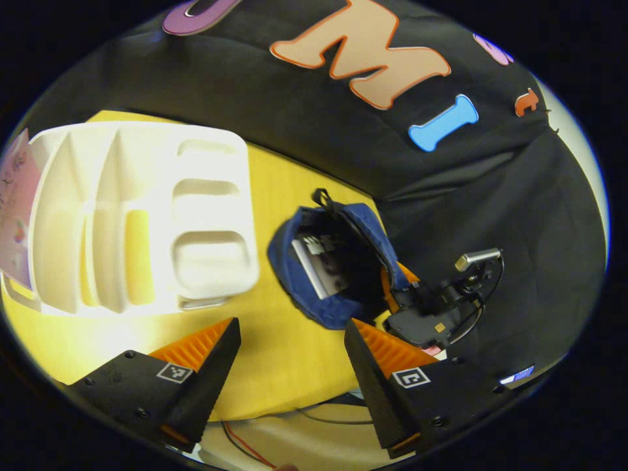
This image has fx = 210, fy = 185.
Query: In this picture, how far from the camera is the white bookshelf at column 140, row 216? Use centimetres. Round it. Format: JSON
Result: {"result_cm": 27}
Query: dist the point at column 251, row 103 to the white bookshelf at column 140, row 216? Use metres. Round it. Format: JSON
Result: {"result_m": 0.35}
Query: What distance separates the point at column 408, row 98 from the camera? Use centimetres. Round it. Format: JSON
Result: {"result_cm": 38}
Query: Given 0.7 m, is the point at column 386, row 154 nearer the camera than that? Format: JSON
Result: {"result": true}
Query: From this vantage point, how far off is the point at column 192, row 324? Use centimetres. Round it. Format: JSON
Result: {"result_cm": 27}
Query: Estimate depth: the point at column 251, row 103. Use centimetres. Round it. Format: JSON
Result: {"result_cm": 36}
